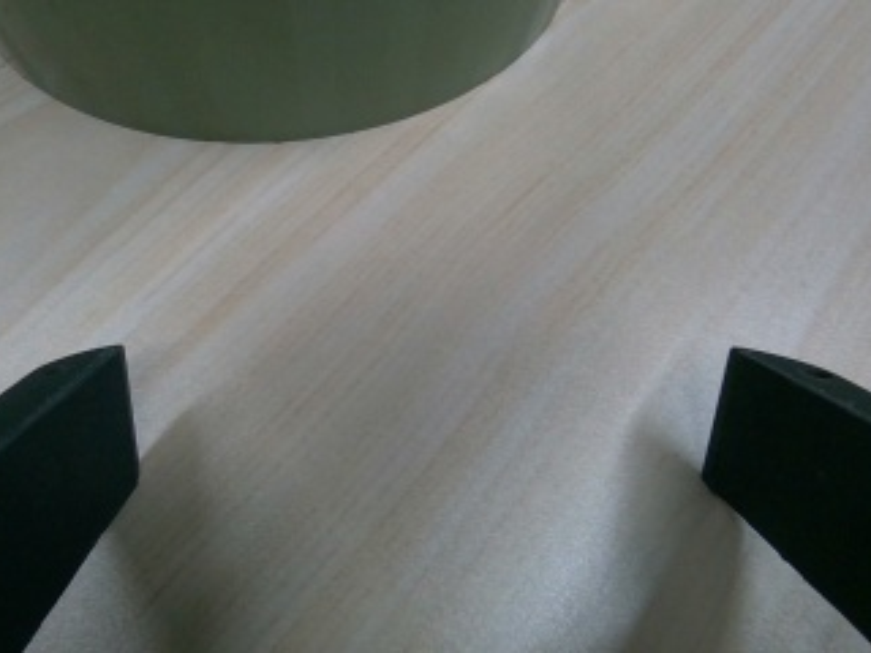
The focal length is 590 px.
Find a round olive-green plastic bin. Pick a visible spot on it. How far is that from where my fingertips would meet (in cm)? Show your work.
Where the fingertips would meet: at (417, 366), depth ≈ 11.4 cm
Round olive-green plastic bin: at (191, 69), depth ≈ 11.0 cm
Forward = object depth - fingertip depth = 11.0 - 11.4 = -0.4 cm
Right of the fingertips ≈ -4.2 cm
Down from the fingertips ≈ -5.6 cm
Total distance = sqrt(forward^2 + right^2 + down^2) = sqrt((-0.4)^2 + (-4.2)^2 + (-5.6)^2) = 7.0 cm
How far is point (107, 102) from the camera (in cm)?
12.4
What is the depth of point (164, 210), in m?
0.120
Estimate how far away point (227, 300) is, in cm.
11.1
